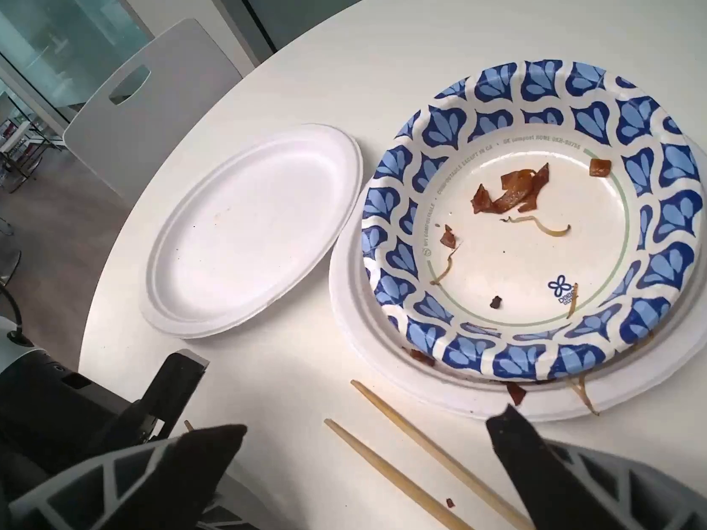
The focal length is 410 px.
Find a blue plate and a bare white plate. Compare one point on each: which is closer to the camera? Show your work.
Blue plate: at (525, 222), depth ≈ 24.7 cm
Bare white plate: at (250, 232), depth ≈ 40.0 cm
Depths: 24.7 < 40.0
Closer to the camera: blue plate
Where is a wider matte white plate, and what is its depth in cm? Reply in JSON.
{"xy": [649, 381], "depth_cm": 18.0}
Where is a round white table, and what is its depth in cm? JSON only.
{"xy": [414, 17], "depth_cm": 50.9}
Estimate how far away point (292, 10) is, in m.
1.02
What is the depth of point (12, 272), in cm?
275.8
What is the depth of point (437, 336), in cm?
21.9
